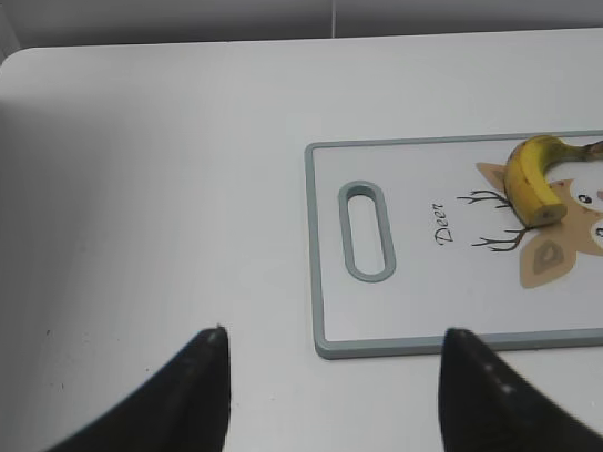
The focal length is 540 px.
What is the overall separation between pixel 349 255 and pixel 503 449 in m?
0.357

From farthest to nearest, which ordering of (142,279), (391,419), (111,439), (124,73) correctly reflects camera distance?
(124,73) > (142,279) > (391,419) > (111,439)

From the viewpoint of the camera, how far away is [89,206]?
49.5 cm

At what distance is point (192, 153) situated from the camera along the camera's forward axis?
0.538 metres

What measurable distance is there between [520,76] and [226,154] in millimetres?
337

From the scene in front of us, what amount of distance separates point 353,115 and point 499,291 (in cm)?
24.8

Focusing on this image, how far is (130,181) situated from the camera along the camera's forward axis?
51.5cm

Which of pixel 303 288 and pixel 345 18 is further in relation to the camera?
pixel 345 18

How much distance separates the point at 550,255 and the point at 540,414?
38.3cm

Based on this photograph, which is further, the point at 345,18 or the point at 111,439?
the point at 345,18

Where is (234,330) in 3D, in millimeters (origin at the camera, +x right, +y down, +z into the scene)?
(-49, 77, 403)

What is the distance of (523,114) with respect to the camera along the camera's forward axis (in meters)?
0.554

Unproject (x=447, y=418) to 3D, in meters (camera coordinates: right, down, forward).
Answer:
(0.030, 0.040, 0.112)

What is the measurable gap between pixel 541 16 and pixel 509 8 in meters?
0.045

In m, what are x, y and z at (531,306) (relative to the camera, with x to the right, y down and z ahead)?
(0.170, 0.060, 0.399)

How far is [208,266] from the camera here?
1.456 ft

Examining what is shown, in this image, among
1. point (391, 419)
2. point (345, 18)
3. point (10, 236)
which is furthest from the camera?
point (345, 18)

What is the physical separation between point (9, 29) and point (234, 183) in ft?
1.307

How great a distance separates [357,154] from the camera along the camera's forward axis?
20.47 inches

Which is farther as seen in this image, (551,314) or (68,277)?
(68,277)

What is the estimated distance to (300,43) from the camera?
0.664m

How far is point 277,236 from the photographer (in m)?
0.461

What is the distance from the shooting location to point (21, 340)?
0.408 m
